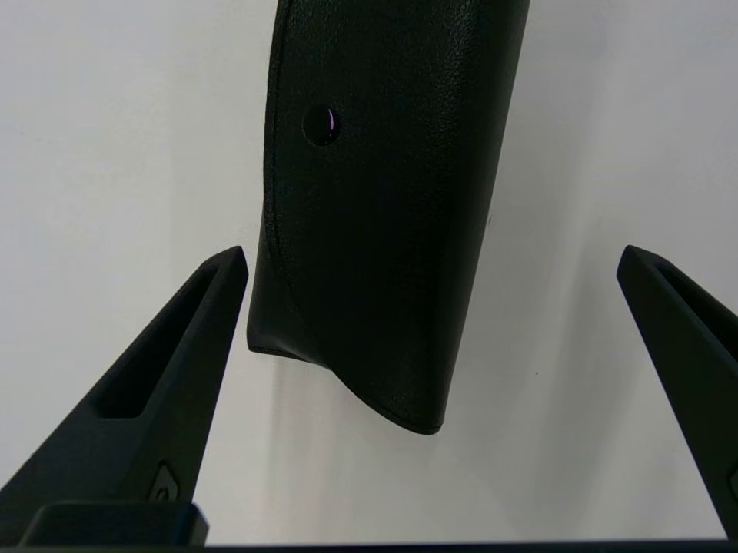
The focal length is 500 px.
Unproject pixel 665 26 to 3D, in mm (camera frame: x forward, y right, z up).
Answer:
(150, 93, 79)

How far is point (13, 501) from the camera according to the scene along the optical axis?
0.206ft

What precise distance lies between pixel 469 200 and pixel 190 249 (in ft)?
0.341

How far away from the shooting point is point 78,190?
177 mm

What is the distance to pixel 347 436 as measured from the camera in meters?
0.197

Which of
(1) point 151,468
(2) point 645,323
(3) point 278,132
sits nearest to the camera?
(1) point 151,468

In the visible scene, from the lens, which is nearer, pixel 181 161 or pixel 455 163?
pixel 455 163

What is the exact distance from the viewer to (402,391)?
146mm

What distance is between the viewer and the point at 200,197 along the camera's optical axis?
0.175 m

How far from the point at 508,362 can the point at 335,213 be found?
0.303ft

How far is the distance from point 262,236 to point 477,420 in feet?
0.356

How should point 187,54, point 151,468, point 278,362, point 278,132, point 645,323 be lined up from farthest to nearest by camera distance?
point 278,362, point 187,54, point 278,132, point 645,323, point 151,468

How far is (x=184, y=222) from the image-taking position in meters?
0.177

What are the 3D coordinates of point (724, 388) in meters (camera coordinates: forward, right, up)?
(0.078, 0.059, -0.019)

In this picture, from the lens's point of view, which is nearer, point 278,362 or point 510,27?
point 510,27

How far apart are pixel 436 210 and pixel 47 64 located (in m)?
0.137

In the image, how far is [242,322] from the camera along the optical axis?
0.609ft

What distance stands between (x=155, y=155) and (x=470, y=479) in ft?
0.557

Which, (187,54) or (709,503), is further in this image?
(709,503)

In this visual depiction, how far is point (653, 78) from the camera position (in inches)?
6.06

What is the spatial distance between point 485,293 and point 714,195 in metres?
0.085

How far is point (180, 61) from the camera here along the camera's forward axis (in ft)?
0.536

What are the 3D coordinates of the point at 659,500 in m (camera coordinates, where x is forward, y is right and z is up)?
(0.196, 0.121, -0.093)
